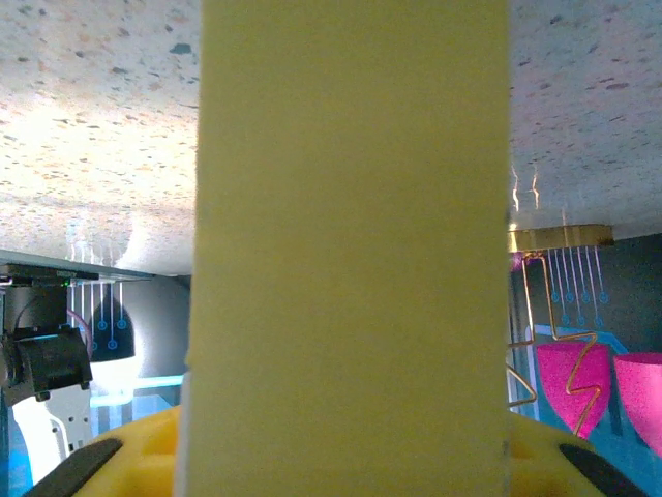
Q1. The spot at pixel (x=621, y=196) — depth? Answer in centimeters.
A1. About 25.2 centimeters

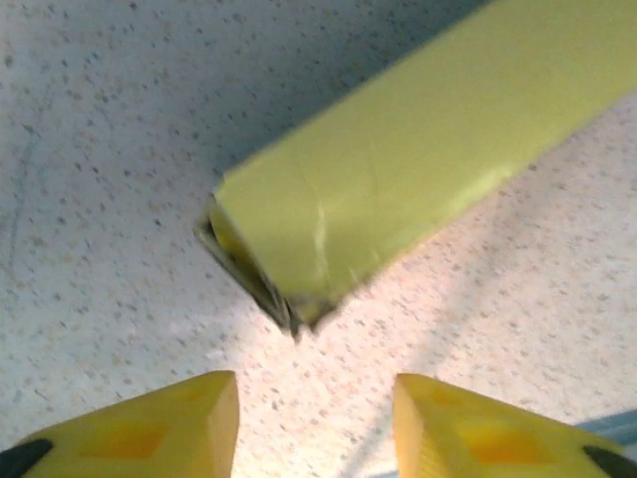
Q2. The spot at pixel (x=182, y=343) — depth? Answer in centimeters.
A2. About 22.9 centimeters

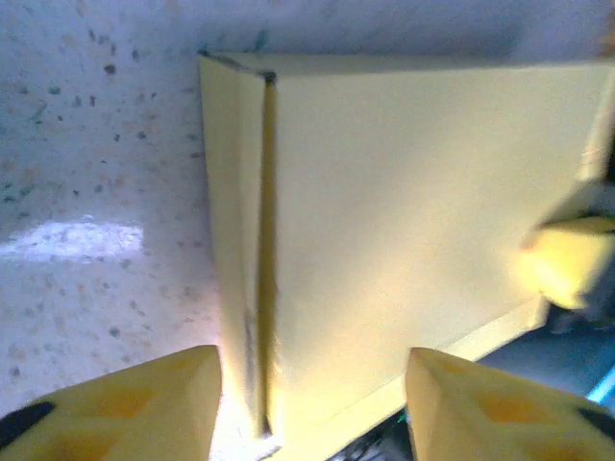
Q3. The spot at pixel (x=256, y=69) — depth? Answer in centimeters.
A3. About 8.4 centimeters

